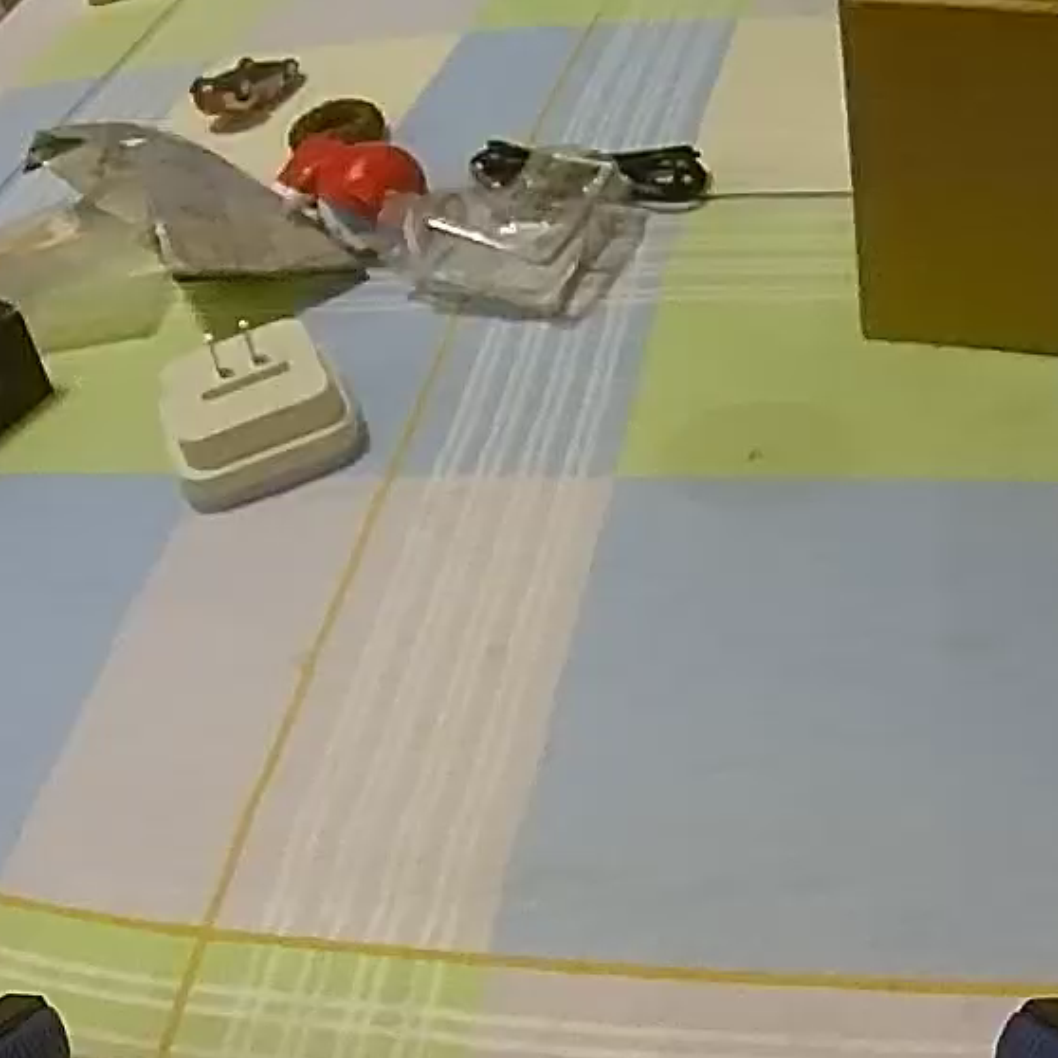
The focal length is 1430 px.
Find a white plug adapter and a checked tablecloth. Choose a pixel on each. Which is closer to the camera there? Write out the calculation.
White plug adapter: pixel (258, 419), depth: about 45.5 cm
Checked tablecloth: pixel (727, 651), depth: about 39.0 cm
Comparison: 39.0 < 45.5
Closer to the camera: checked tablecloth
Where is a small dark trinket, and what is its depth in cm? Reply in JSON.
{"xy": [243, 86], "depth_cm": 65.3}
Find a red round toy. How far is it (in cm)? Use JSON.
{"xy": [351, 173], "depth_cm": 54.2}
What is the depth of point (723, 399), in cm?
46.5
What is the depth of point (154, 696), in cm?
41.7
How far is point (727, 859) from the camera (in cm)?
34.7
